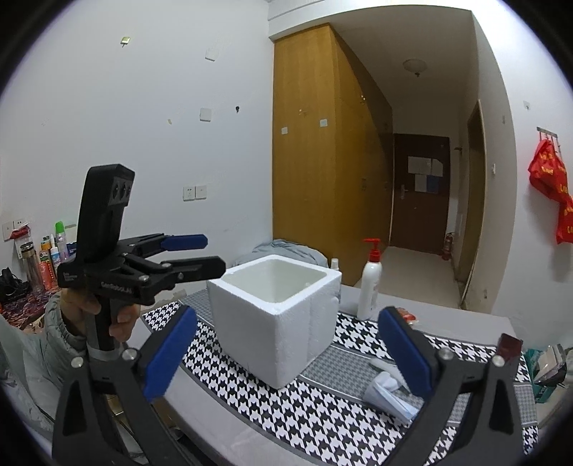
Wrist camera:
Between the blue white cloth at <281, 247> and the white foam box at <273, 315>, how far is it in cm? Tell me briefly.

Best guess: 156 cm.

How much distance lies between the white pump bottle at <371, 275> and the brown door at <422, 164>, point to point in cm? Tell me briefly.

Somewhere around 363 cm.

